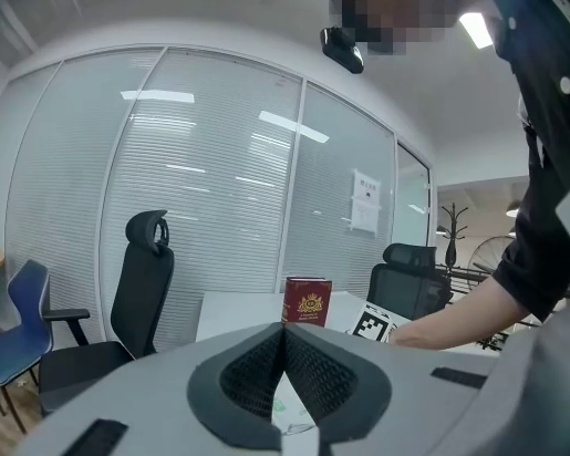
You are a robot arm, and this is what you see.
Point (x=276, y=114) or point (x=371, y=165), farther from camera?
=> point (x=371, y=165)
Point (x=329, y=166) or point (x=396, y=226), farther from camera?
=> point (x=396, y=226)
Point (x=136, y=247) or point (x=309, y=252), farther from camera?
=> point (x=309, y=252)
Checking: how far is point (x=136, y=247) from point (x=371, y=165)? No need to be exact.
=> 168 cm
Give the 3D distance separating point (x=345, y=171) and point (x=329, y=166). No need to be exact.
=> 16 cm
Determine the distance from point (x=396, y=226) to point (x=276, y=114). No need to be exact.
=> 145 cm
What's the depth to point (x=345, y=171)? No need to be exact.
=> 121 cm
